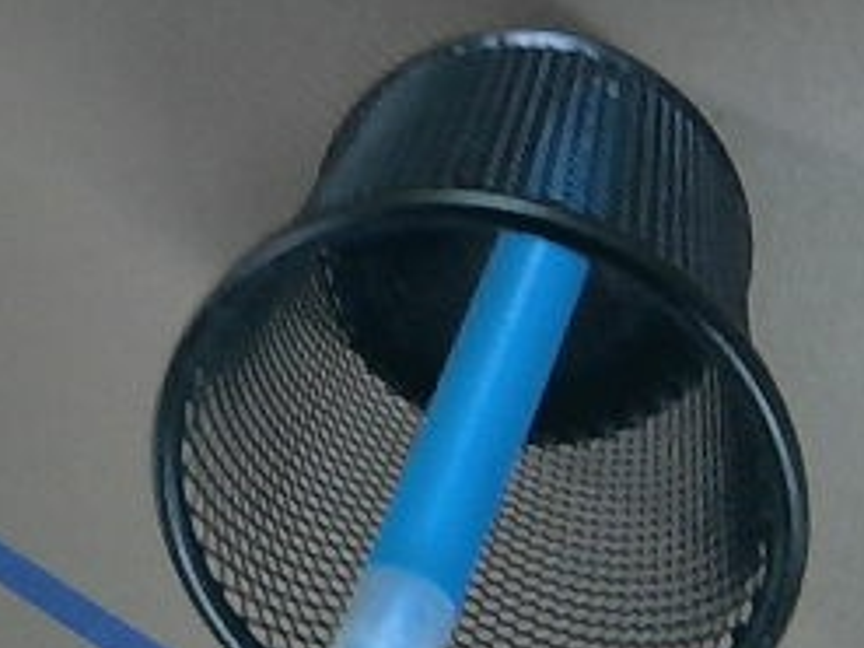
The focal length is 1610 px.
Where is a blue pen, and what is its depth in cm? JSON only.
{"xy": [473, 450], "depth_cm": 25.6}
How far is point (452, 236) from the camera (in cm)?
32.2
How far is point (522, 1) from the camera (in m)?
0.30
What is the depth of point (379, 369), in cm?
33.3
